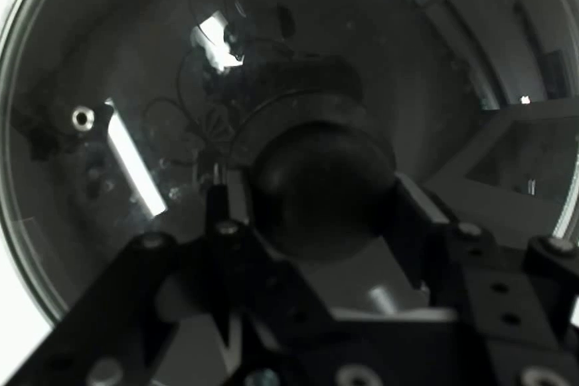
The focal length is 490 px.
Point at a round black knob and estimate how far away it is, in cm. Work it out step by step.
Location: (324, 189)
Edges: (322, 123), (322, 262)
Size in pixels = 262 − 123 = 139 px
Physical size ≈ 4.6 cm
Depth = focal length × physical size ÷ size in pixels = 490 × 4.6 ÷ 139 = 16.2 cm
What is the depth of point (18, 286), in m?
0.343
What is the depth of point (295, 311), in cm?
8.9
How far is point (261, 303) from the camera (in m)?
0.092
